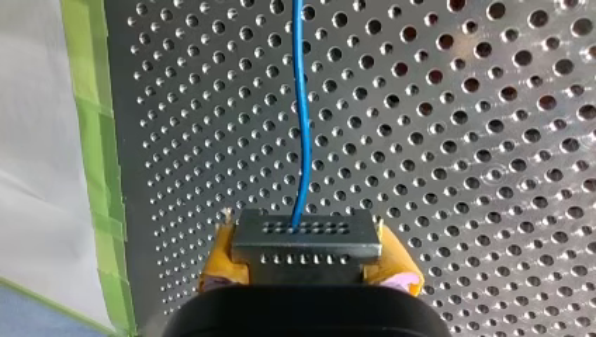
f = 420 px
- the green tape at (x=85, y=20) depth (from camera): 31cm
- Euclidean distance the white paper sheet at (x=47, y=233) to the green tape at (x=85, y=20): 30cm
